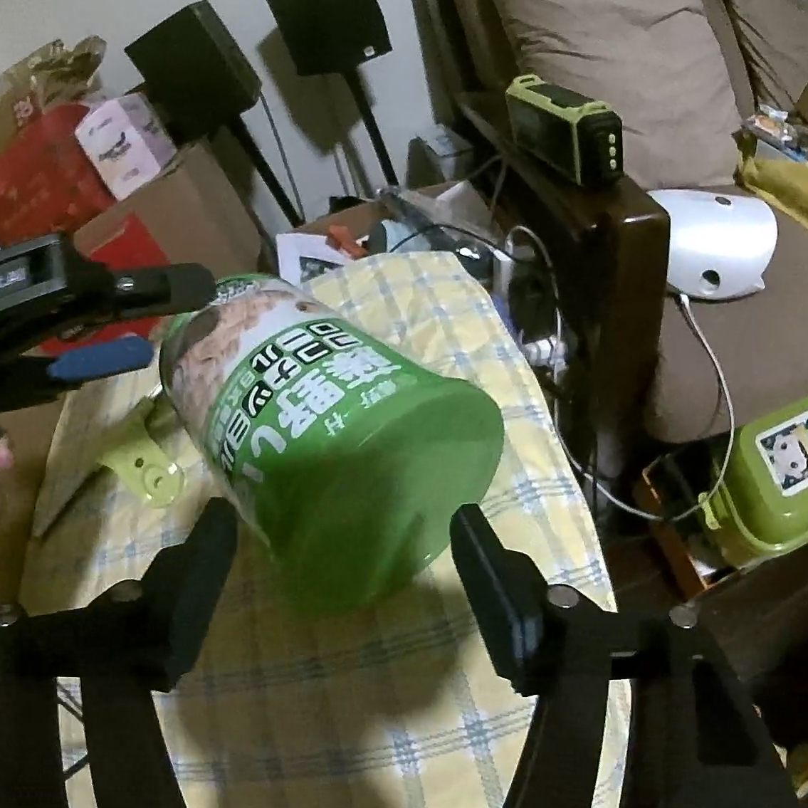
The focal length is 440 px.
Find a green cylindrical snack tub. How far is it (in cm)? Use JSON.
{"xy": [347, 452], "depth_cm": 11.9}
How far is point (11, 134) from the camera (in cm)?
46.4
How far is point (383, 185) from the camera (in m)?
1.015
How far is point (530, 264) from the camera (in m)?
0.472
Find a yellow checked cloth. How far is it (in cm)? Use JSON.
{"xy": [374, 725], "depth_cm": 14.5}
